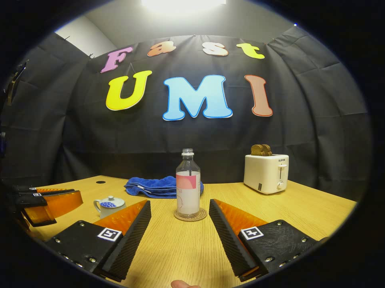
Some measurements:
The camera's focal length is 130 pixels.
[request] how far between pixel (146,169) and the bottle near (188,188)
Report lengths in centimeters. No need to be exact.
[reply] 44 cm
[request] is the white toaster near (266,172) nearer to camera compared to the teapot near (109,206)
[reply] no
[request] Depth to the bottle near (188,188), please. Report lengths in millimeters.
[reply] 270 mm
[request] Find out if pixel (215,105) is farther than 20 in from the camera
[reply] yes
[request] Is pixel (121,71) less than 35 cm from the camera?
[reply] no
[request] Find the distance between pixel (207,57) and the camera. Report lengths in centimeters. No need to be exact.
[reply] 69 cm
